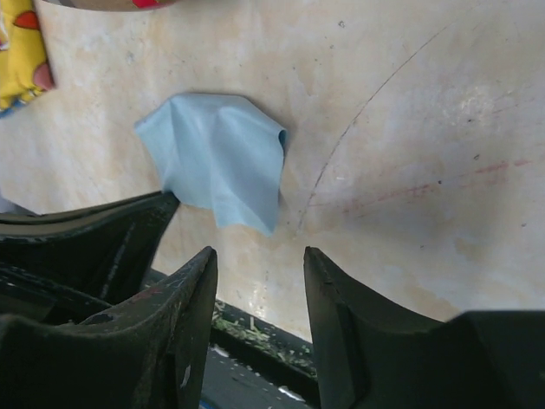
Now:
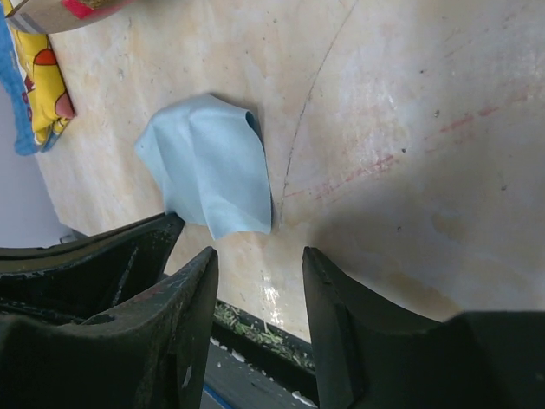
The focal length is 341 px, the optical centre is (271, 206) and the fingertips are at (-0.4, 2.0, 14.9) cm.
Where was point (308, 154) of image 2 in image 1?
[342, 171]
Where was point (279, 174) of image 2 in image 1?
[306, 185]
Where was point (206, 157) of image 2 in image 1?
[224, 151]
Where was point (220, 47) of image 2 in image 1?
[263, 57]
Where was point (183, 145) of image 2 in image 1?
[198, 136]
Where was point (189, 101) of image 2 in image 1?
[218, 102]
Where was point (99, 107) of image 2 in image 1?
[91, 85]
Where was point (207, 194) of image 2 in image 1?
[218, 185]
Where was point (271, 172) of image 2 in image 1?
[297, 181]
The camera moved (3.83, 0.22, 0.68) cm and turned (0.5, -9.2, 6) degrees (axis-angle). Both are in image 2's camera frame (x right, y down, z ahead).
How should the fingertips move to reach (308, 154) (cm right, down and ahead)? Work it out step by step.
Match in image 1: (342, 171)
Lens distortion: small
With the camera's turn undone = (342, 171) rotated by (-0.5, 9.2, -6) degrees = (397, 162)
Shift in x = 397 - 308 = 89 px
Pixels from centre = 397 - 271 = 126 px
Depth = (focal length · move right - pixels from centre · move ahead) / shift = (341 · 3.83 - 126 · 0.68) / 89 = (1306.03 - 85.68) / 89 = 1220.35 / 89 = 13.7 cm
Right of the camera = (x - centre x) · depth / focal length = (308 - 271) · 13.7 / 341 = 1.5 cm
Down from the camera = (y - centre y) · depth / focal length = (154 - 206) · 13.7 / 341 = -2.1 cm
From the fingertips = (right, down, depth) - fingertips = (1.5, -2.1, 13.7) - (-0.4, 2.0, 14.9) = (1.9, -4.1, -1.2) cm
Would the fingertips close on that exact spot? no
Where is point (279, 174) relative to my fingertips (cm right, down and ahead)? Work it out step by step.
Match in image 1: (306, 185)
Lens distortion: small
With the camera's turn undone = (306, 185) rotated by (-0.5, 9.2, -6) degrees = (360, 181)
Shift in x = 360 - 279 = 81 px
Pixels from centre = 360 - 271 = 89 px
Depth = (focal length · move right - pixels from centre · move ahead) / shift = (341 · 3.83 - 89 · 0.68) / 81 = (1306.03 - 60.52) / 81 = 1245.51 / 81 = 15.4 cm
Right of the camera = (x - centre x) · depth / focal length = (279 - 271) · 15.4 / 341 = 0.4 cm
Down from the camera = (y - centre y) · depth / focal length = (174 - 206) · 15.4 / 341 = -1.4 cm
From the fingertips = (right, down, depth) - fingertips = (0.4, -1.4, 15.4) - (-0.4, 2.0, 14.9) = (0.8, -3.4, 0.5) cm
Would the fingertips close on that exact spot? no
